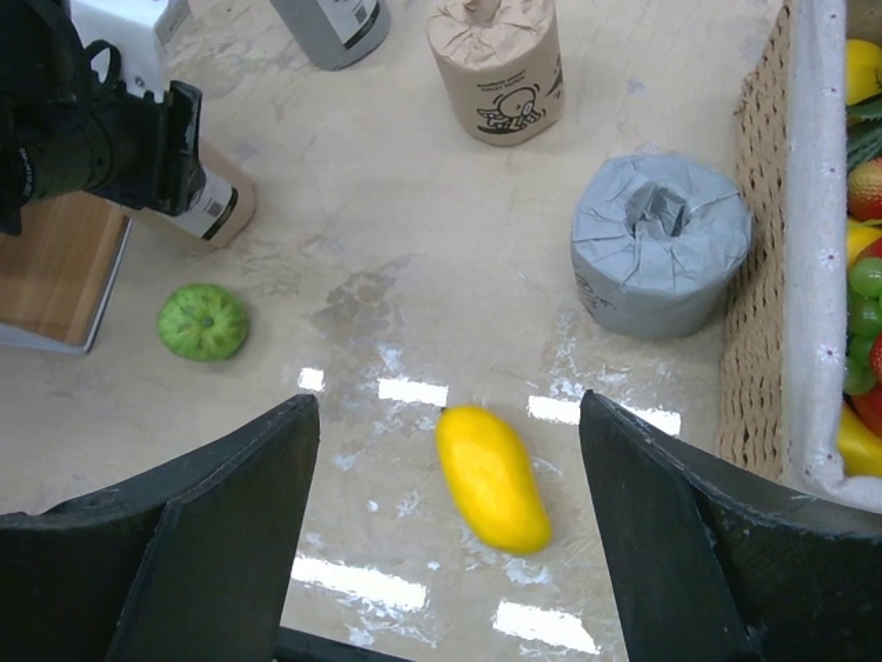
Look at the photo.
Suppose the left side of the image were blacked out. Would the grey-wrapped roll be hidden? no
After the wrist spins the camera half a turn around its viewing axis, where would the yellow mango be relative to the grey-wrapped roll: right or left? right
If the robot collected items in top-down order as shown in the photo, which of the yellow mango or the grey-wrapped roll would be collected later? the yellow mango
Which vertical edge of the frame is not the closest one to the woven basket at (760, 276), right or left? left
